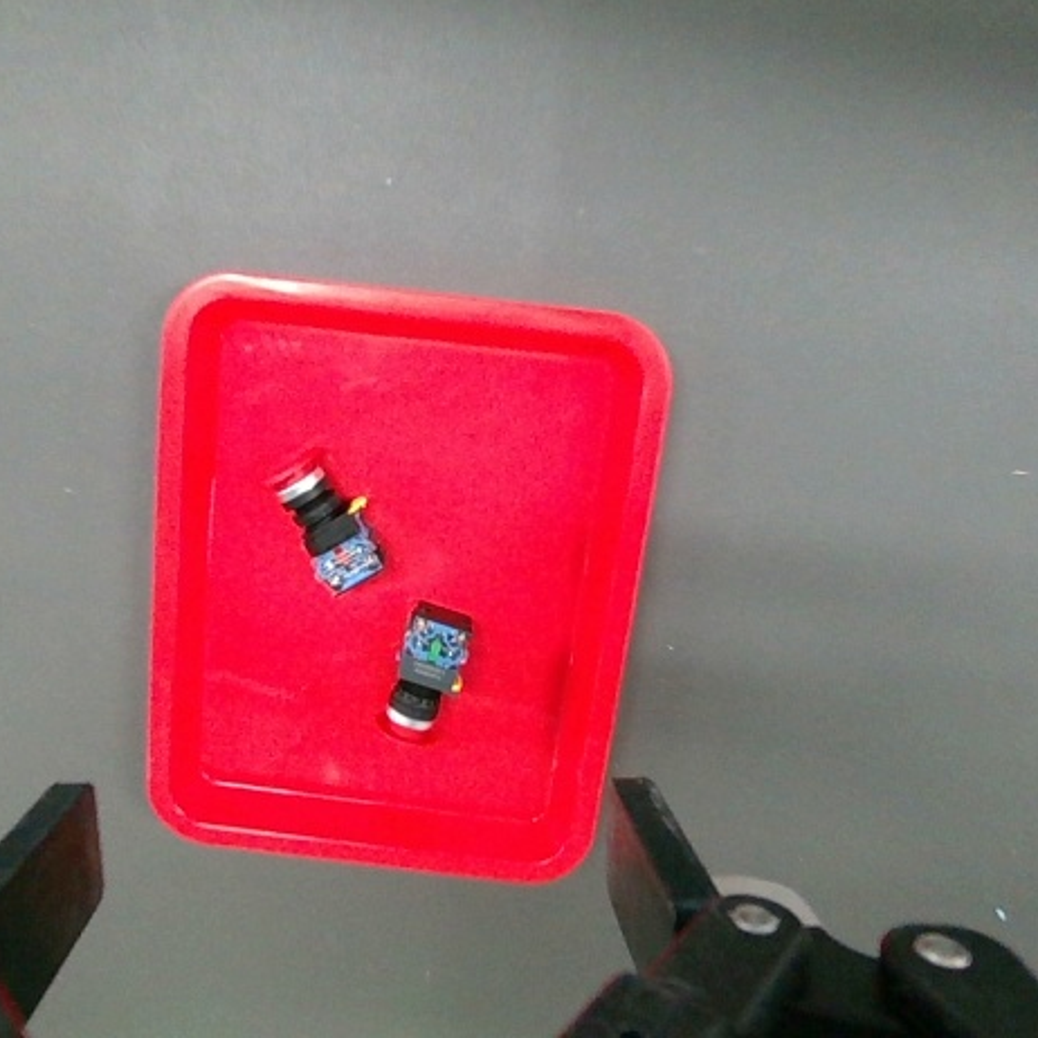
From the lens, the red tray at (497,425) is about 48.5 centimeters away.
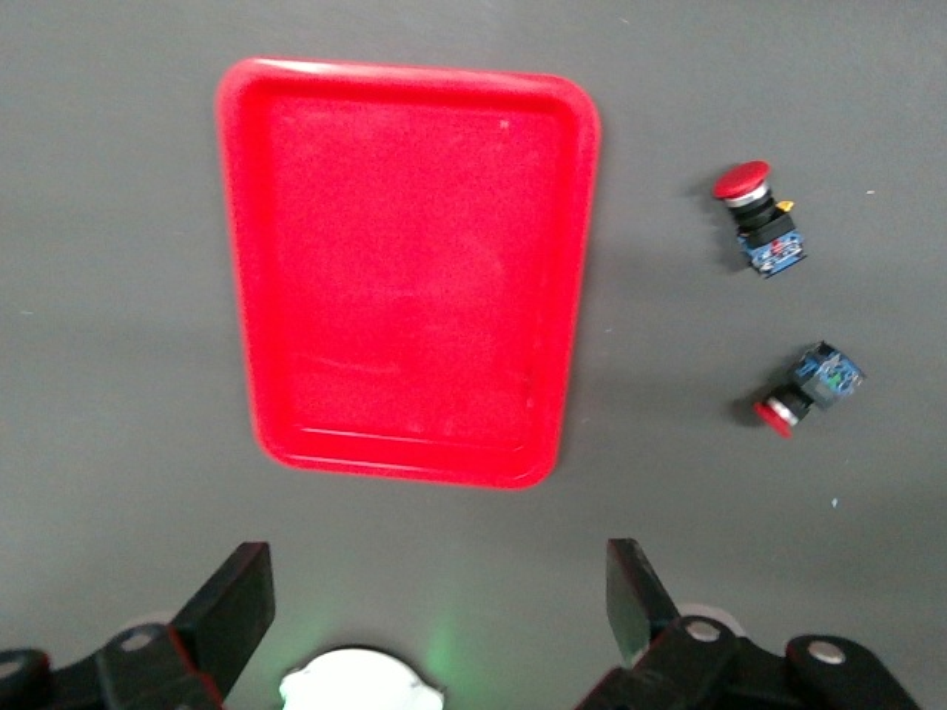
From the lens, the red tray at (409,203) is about 44.3 centimeters away.
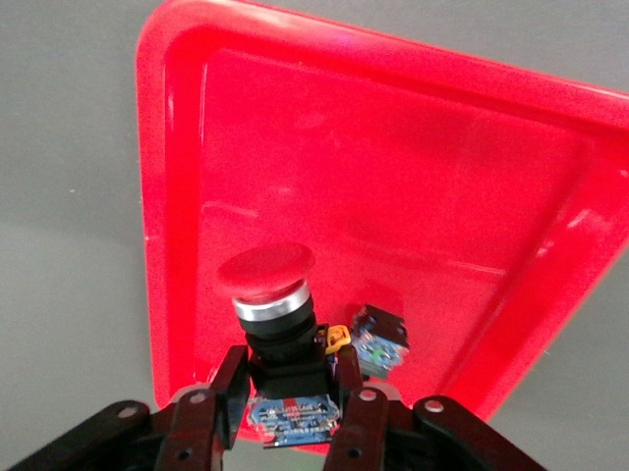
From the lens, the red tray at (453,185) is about 22.4 centimeters away.
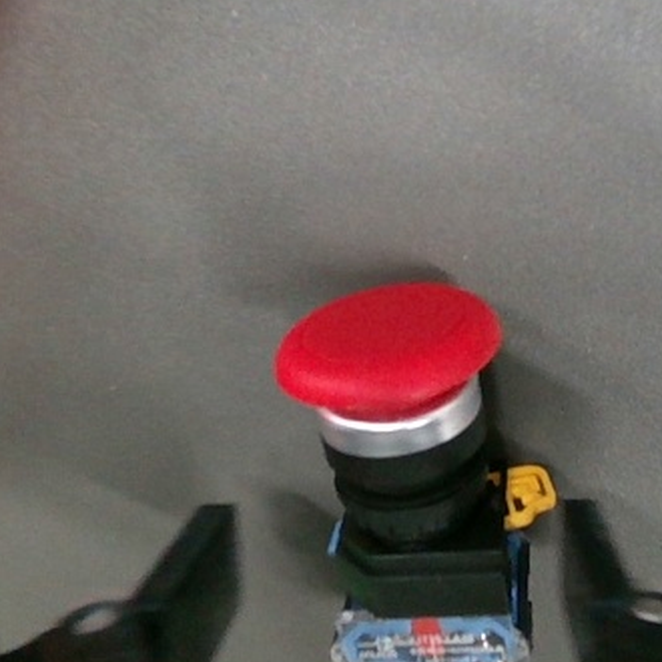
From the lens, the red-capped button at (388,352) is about 12.1 centimeters away.
